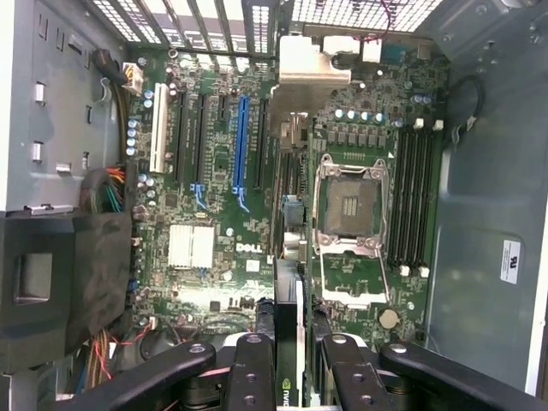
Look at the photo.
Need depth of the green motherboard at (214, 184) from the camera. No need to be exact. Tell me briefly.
Somewhere near 0.34 m.
